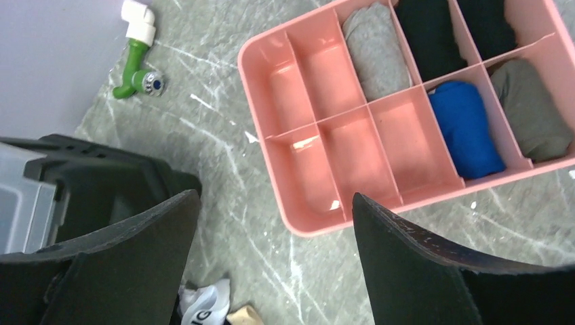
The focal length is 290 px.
### From the wrist camera view, how far is the pink tray @ [346, 145] from the fingertips?
[A] 92mm
[B] 255mm
[C] 426mm
[D] 153mm
[B] 255mm

### Measured only along the gripper's pointing direction, how far away from the fingertips is the blue roll @ [455, 99]?
[A] 80mm
[B] 166mm
[B] 166mm

### The blue roll @ [455, 99] on the left side of the tool?
[A] Yes
[B] No
[B] No

